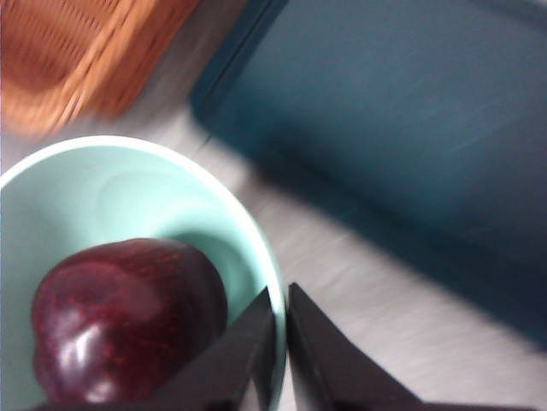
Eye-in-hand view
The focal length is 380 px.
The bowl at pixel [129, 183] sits 15.3 cm from the camera.
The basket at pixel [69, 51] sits 27.6 cm from the camera.
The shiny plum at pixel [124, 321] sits 11.2 cm from the camera.
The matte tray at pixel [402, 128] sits 21.8 cm from the camera.
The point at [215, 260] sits 16.6 cm from the camera.
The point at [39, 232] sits 15.0 cm from the camera.
